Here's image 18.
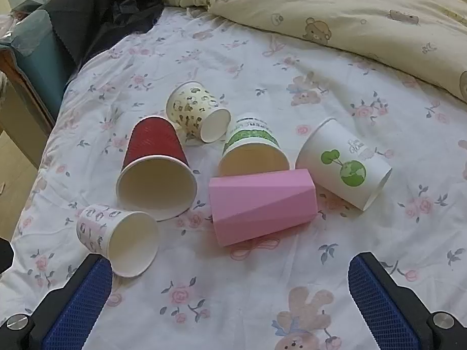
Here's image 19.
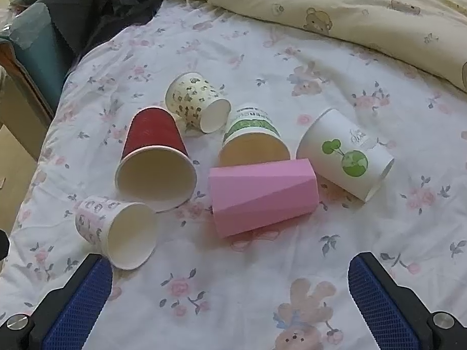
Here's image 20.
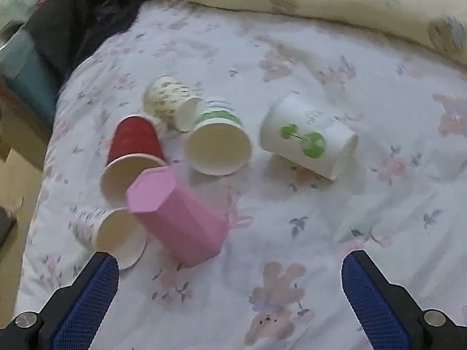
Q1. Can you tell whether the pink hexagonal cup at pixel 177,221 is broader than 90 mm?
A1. Nope

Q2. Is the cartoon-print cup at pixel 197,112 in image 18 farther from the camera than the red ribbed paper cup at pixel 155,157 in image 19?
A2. Yep

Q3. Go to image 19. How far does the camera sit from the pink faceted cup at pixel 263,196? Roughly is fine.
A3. 274 mm

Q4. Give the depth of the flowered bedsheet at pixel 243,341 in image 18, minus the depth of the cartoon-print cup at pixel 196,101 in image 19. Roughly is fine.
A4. -159 mm

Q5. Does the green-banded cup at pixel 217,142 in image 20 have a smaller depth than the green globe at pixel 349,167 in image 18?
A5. Nope

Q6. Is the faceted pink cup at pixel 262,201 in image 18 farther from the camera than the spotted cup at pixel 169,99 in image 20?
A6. Nope

